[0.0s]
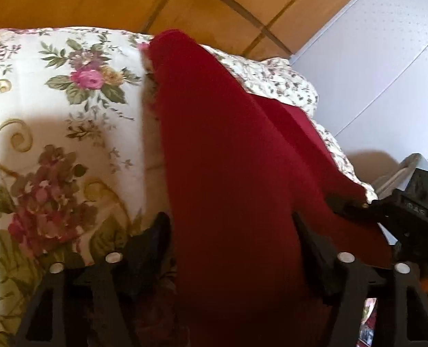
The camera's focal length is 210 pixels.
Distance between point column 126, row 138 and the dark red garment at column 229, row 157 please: 8.0 cm.
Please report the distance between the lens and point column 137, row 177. 12.6 cm.
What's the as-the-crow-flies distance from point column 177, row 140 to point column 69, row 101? 8.8 cm.
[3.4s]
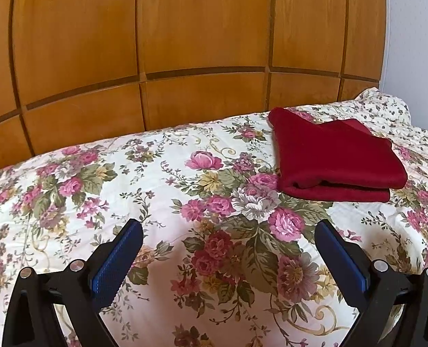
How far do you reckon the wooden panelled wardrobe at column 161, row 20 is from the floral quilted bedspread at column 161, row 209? 46.4 cm.
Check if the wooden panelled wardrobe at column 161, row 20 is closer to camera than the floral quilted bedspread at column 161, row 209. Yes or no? No.
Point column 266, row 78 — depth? 61.3 cm.
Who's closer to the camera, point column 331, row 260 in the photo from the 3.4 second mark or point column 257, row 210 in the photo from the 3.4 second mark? Point column 331, row 260 in the photo from the 3.4 second mark.
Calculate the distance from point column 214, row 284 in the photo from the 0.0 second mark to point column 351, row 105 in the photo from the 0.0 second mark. 99.5 cm.
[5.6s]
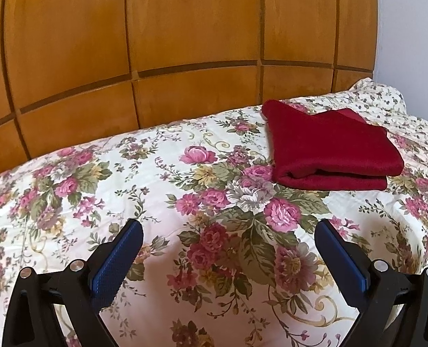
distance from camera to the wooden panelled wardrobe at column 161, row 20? 42.8 cm.
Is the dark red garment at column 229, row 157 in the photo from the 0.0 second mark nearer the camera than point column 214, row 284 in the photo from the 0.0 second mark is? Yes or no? No.
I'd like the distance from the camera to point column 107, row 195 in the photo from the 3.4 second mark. 31.4 cm.
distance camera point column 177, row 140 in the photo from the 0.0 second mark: 11.2 cm.
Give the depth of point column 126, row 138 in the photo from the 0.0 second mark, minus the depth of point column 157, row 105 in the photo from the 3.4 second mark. -41.1 cm.
